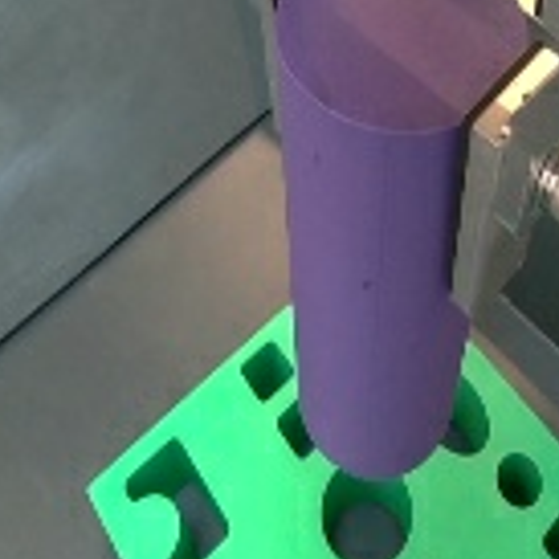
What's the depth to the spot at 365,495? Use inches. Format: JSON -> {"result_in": 15.8}
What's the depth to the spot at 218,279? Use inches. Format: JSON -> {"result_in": 20.4}
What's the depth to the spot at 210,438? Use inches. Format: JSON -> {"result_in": 15.6}
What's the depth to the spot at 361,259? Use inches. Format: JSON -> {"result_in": 5.2}
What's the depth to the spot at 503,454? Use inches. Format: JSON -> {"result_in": 14.4}
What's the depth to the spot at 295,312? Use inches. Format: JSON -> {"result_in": 6.5}
